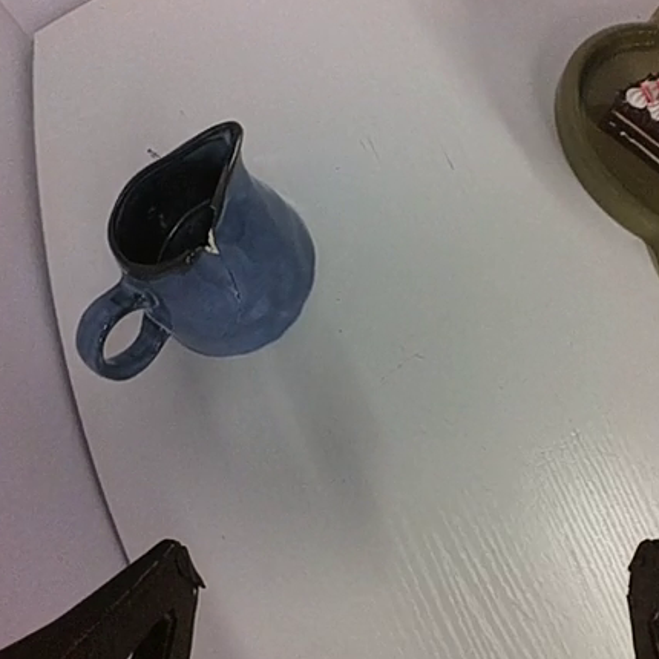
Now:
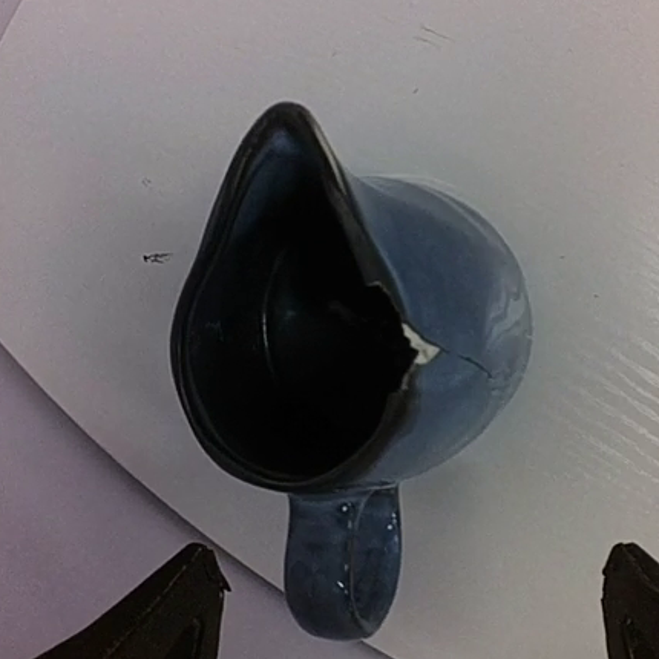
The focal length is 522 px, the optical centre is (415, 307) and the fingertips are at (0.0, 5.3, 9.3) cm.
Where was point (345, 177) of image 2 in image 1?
[236, 163]
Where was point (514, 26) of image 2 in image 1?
[414, 169]
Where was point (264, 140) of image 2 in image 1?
[220, 131]
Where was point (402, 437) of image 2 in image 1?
[177, 273]
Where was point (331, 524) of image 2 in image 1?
[128, 297]
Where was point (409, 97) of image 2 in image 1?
[331, 169]
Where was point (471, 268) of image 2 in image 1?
[265, 244]
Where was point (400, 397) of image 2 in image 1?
[188, 253]
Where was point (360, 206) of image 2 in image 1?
[233, 178]
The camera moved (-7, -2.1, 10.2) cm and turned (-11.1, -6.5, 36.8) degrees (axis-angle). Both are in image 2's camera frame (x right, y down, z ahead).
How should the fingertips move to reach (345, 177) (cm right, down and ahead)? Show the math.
Match in image 1: (236, 163)
Lens distortion: too large to triangulate
Depth by eye ~ 8.9 cm
Right of the camera = (x - centre x) * depth / focal length = (345 - 415) * 8.9 / 522 = -1.2 cm
Down from the camera = (y - centre y) * depth / focal length = (177 - 307) * 8.9 / 522 = -2.2 cm
From the fingertips = (right, down, depth) - fingertips = (-1.2, -2.2, 8.9) - (0.0, 5.3, 9.3) = (-1.2, -7.5, -0.4) cm
Between the fingers? no
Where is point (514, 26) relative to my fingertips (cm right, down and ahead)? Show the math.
Match in image 1: (414, 169)
Lens distortion: too large to triangulate
Depth by eye ~ 16.4 cm
Right of the camera ~ 3.5 cm
Down from the camera ~ -9.9 cm
From the fingertips = (right, down, depth) - fingertips = (3.5, -9.9, 16.4) - (0.0, 5.3, 9.3) = (3.5, -15.2, 7.1) cm
Between the fingers? no
